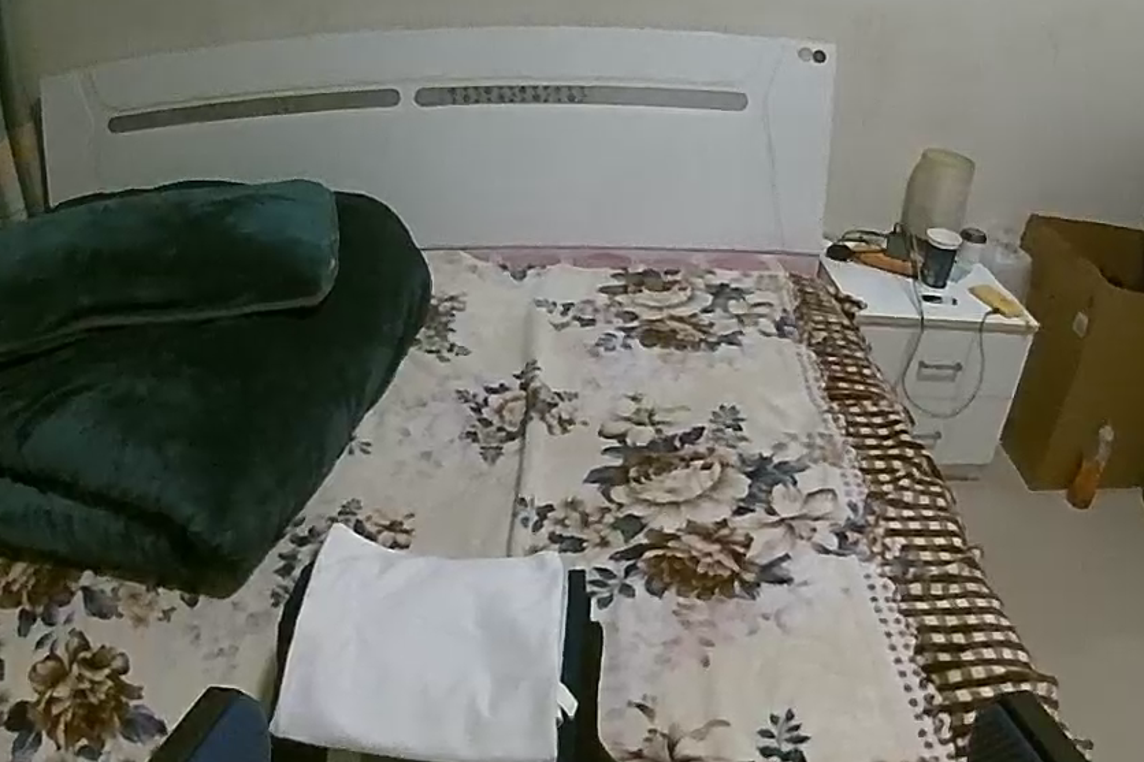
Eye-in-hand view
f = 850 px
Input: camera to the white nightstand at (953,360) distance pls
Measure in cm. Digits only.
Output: 165.5
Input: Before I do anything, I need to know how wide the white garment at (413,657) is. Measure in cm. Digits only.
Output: 21.9
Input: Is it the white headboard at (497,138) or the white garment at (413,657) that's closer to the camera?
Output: white garment
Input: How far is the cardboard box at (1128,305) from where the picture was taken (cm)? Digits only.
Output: 154.3
